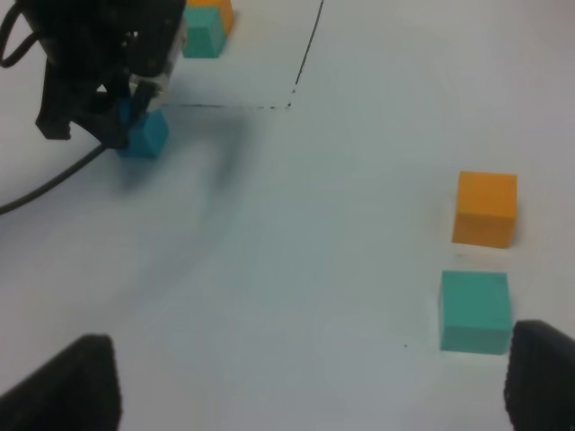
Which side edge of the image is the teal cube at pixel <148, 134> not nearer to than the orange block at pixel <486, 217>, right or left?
right
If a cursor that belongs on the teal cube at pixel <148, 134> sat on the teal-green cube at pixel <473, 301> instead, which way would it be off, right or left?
right
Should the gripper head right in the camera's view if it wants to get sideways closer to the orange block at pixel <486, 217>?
yes
